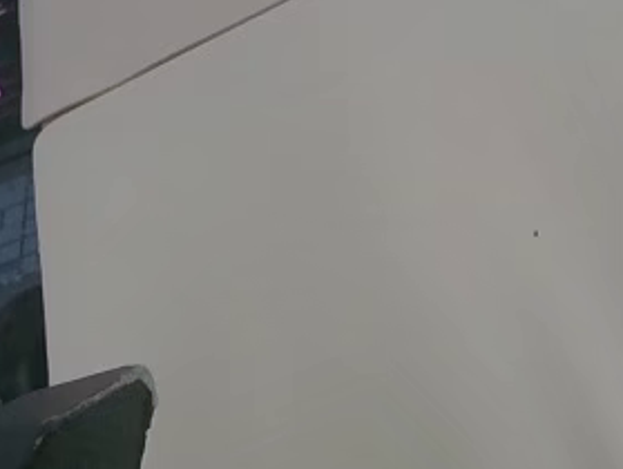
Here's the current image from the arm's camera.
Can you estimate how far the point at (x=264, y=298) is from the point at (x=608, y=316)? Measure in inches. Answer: It's about 3.7 inches.
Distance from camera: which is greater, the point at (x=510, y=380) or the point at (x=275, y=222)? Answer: The point at (x=275, y=222), I'd say.
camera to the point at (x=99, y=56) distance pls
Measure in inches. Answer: I'd estimate 13.8 inches.
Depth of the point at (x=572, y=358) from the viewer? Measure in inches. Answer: Estimated at 7.8 inches.
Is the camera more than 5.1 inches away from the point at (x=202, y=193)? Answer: Yes
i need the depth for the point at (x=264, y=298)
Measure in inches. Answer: Looks like 9.7 inches.
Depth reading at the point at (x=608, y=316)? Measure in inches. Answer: Its depth is about 7.9 inches.
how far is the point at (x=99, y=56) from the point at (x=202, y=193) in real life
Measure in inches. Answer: Estimated: 3.9 inches.
